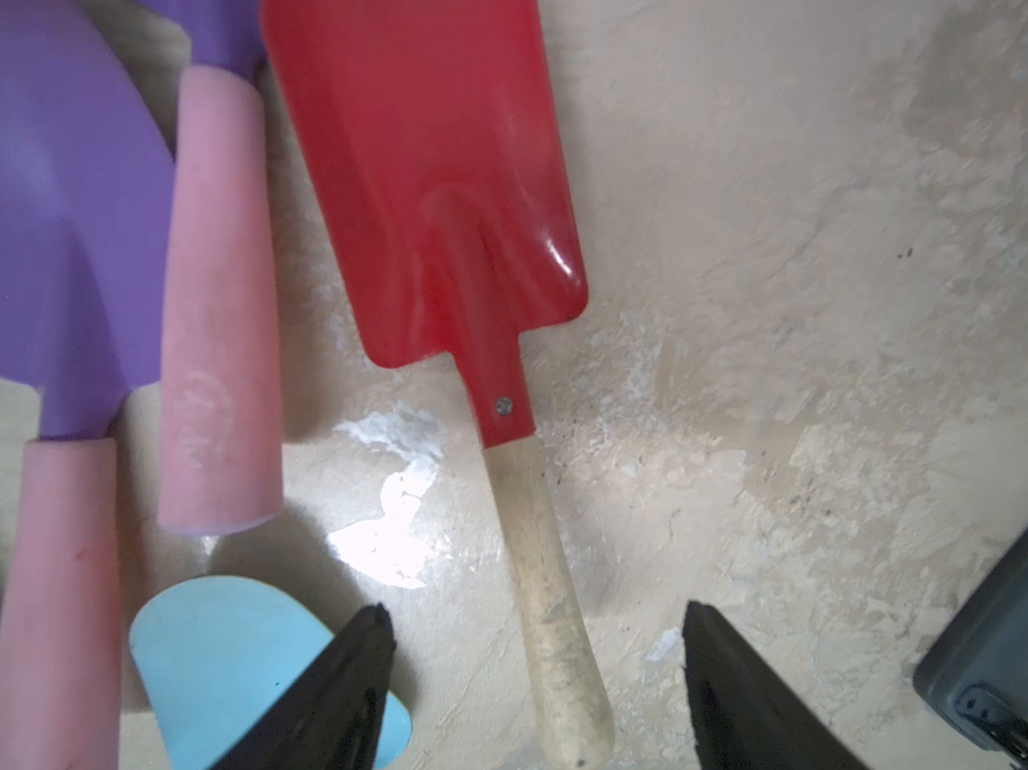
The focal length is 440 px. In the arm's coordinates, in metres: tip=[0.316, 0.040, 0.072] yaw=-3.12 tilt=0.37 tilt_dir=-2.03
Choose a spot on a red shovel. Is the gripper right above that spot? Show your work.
Red shovel: at (425, 170)
Where the gripper would land: (517, 553)
Offset right in the image ≈ -0.025 m
Offset up in the image ≈ 0.102 m
Image right, in the arm's axes = (cos(yaw), sin(yaw)) = (cos(-3.12), sin(-3.12)) = (-1.000, -0.022)
Image up, in the arm's axes = (-sin(yaw), cos(yaw)) = (0.022, -1.000)
Move = offset right · image right + offset up · image up = -0.025 · (-1.000, -0.022) + 0.102 · (0.022, -1.000) = (0.027, -0.101) m
Target = tip + move = (0.316, 0.040) + (0.027, -0.101) = (0.343, -0.061) m
Distance to move = √(0.027² + (-0.101)²) = 0.105 m
Lined up (within 0.02 m)? 0.105 ≥ 0.02, so no
